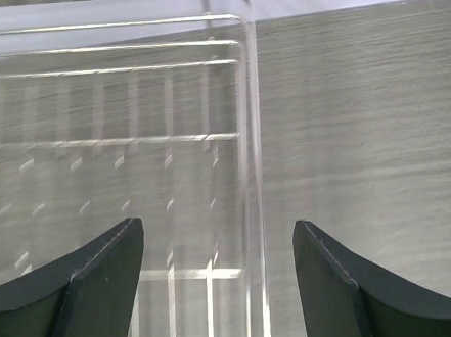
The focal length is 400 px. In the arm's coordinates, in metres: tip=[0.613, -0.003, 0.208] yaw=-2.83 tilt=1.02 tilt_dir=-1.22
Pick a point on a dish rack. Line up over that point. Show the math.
Dish rack: at (30, 148)
Spot straight below the gripper: (233, 232)
Error right in the image ≈ -0.185 m
Error up in the image ≈ 0.073 m
Image right, in the arm's axes = (cos(yaw), sin(yaw)) = (cos(-2.83), sin(-2.83)) = (-0.952, -0.307)
Image up, in the arm's axes = (-sin(yaw), cos(yaw)) = (0.307, -0.952)
Move = error right × image right + error up × image up = -0.185 × (-0.952, -0.307) + 0.073 × (0.307, -0.952) = (0.199, -0.013) m
Goal = tip + move = (0.613, -0.003) + (0.199, -0.013) = (0.812, -0.016) m
Length of the move = √(0.199² + (-0.013)²) = 0.199 m
Already lined up (within 0.02 m)? 0.199 ≥ 0.02, so no
